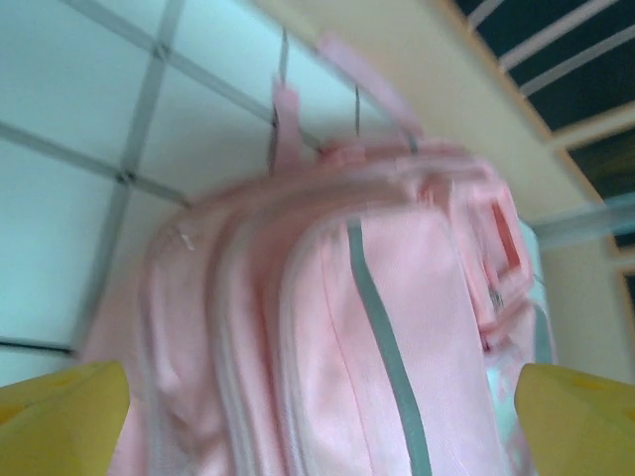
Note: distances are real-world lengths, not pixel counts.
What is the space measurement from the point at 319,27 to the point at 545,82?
0.27 m

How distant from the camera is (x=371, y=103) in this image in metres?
0.44

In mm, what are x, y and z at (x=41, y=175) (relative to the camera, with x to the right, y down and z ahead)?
(-142, -34, 201)

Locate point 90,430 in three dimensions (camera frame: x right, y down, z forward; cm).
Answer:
(-4.7, 4.0, 8.1)

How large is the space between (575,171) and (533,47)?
0.921 ft

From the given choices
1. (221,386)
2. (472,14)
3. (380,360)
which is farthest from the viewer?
(472,14)

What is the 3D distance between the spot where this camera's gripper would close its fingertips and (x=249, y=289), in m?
0.09

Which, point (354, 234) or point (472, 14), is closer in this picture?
point (354, 234)

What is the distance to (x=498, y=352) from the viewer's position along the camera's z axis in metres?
0.29

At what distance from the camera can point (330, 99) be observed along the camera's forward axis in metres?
0.39

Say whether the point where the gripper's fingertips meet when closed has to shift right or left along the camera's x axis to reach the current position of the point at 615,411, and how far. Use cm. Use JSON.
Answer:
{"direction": "right", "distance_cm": 5.2}

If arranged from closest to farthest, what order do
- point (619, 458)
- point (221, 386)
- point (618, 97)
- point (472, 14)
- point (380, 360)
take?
point (619, 458), point (221, 386), point (380, 360), point (472, 14), point (618, 97)

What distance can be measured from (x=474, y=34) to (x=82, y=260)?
406 mm

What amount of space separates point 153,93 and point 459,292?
0.785 ft

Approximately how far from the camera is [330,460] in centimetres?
17.6

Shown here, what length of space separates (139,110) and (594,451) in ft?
0.88

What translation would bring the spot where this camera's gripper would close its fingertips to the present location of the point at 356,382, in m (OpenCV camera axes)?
(0.018, 0.034, 0.093)

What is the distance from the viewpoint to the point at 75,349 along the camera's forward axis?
0.19 m

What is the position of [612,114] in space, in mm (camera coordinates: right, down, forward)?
(374, -159, 489)

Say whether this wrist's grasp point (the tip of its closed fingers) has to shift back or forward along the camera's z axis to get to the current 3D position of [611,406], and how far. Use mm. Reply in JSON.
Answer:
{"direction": "back", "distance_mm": 23}

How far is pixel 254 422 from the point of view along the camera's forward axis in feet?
0.54

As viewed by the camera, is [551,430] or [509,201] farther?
[509,201]

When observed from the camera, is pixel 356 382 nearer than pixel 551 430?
No

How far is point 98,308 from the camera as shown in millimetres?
204

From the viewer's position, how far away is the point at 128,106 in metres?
0.24

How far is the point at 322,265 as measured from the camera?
0.19 m

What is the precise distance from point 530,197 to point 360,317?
0.60m
